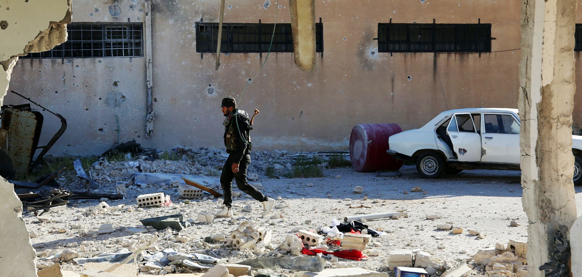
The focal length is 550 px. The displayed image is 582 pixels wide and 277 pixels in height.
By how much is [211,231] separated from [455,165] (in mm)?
5853

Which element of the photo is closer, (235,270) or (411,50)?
(235,270)

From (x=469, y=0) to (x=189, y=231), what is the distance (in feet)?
35.7

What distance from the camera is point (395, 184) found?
35.8 ft

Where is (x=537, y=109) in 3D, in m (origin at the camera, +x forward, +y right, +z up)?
(3.83, 1.72, 0.20)

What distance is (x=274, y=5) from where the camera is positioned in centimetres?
1406

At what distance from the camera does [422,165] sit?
37.3ft

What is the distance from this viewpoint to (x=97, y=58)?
13.7 meters

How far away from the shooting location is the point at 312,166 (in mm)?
12453

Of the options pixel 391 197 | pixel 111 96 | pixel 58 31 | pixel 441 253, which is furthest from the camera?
pixel 111 96

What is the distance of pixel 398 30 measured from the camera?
1470 cm

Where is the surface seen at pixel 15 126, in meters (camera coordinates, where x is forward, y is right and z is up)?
(11.46, -5.72, 0.24)

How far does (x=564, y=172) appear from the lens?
12.6 ft

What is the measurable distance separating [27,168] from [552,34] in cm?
1078

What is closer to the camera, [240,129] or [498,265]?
[498,265]

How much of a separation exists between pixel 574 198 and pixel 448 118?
294 inches

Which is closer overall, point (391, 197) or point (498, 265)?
point (498, 265)

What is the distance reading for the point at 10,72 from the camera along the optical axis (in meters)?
3.72

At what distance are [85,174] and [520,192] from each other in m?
8.43

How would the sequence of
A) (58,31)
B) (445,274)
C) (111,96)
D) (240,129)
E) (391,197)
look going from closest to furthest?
1. (58,31)
2. (445,274)
3. (240,129)
4. (391,197)
5. (111,96)

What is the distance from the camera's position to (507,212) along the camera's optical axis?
7.82m

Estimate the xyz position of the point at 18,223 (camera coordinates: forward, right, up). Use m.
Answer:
(3.56, -1.76, -0.55)

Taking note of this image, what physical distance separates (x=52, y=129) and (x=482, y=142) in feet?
32.9
